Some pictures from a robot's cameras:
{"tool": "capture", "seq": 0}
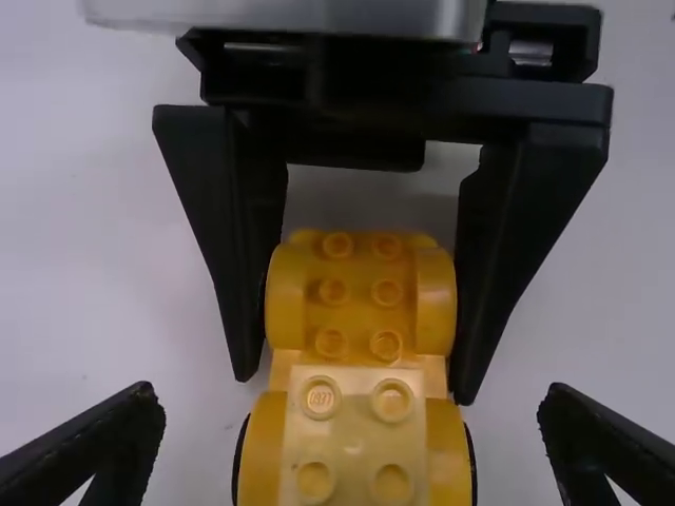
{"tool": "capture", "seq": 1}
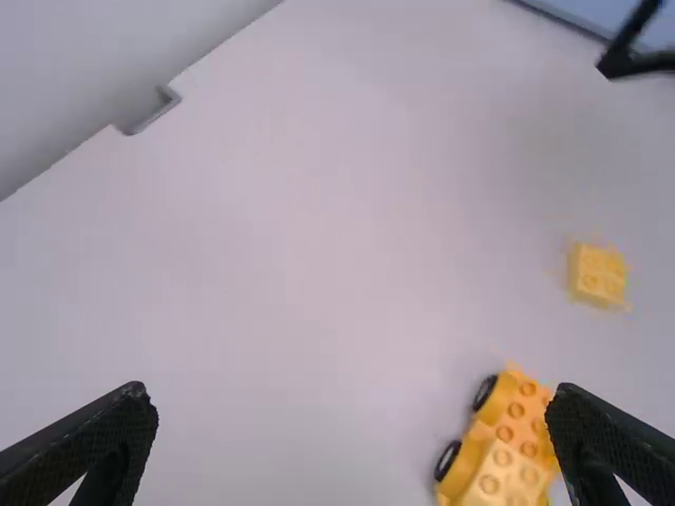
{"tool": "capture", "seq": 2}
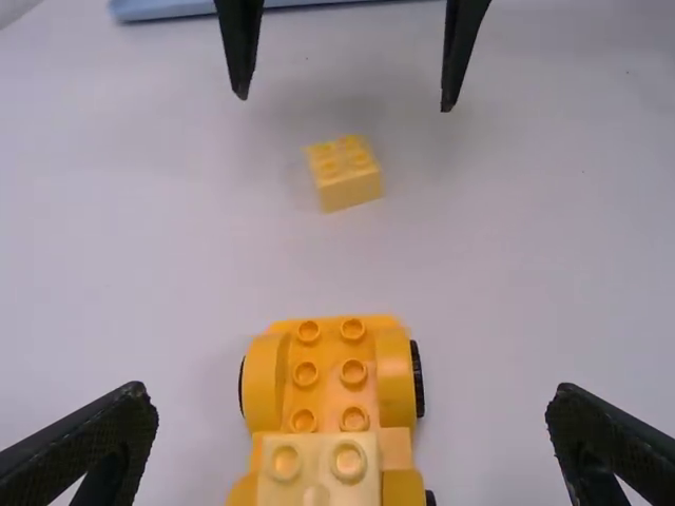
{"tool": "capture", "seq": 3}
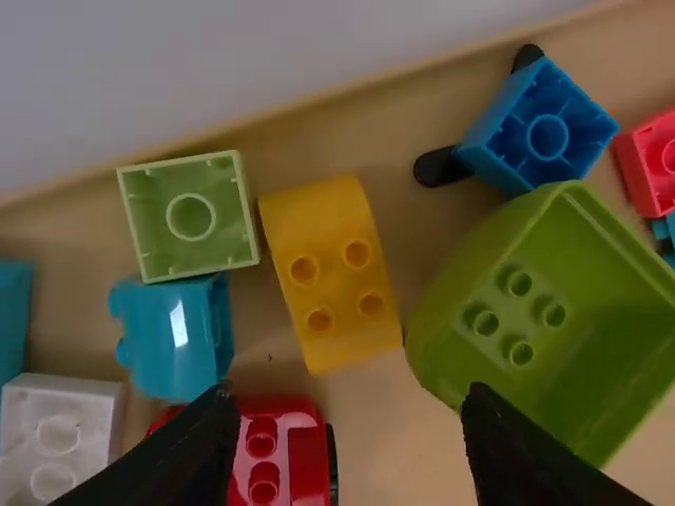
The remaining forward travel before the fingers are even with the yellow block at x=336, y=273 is 3.9 centimeters.
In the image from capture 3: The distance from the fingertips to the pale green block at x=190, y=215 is 6.9 centimeters.
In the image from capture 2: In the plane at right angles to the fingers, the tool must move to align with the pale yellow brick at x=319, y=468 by 0.8 centimeters left and 2.4 centimeters down.
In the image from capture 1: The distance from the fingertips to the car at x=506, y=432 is 19.4 centimeters.
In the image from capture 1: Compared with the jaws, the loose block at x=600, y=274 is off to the right.
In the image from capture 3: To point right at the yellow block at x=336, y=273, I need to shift 0.4 centimeters left and 1.4 centimeters up.
